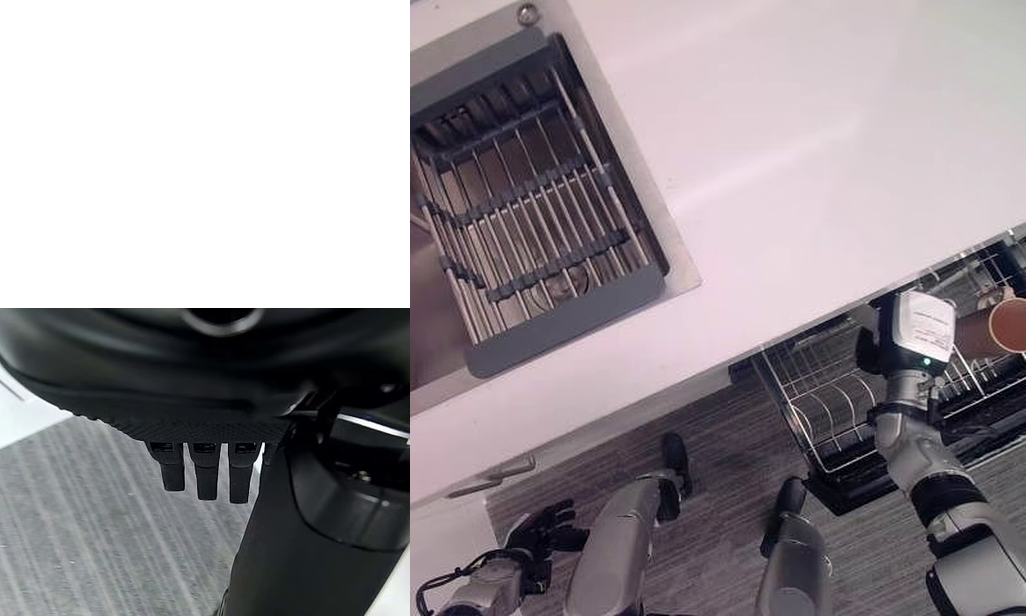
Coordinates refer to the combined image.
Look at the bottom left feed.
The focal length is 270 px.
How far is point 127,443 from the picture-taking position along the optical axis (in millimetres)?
616

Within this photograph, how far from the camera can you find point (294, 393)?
58 millimetres

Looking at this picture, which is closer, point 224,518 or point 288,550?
point 288,550

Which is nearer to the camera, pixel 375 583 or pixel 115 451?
pixel 375 583

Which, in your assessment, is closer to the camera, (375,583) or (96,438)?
(375,583)

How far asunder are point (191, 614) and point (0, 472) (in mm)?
523

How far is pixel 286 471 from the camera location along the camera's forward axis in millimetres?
59

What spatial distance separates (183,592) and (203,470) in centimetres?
44.4

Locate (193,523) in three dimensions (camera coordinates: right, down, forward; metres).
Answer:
(-0.025, 0.132, 0.562)

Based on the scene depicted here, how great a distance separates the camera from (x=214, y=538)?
1.809 ft

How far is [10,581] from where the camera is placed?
0.565 metres

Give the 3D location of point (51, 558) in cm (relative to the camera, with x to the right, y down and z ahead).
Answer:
(-32.2, 20.5, 57.4)

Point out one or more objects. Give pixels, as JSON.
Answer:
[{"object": "grey striped floor", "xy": [67, 575]}]

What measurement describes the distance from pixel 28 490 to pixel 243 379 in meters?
0.689

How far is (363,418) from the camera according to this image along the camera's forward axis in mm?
54

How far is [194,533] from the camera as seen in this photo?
1.826 ft

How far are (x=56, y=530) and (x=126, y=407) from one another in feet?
2.039

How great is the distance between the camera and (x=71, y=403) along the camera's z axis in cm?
6.8
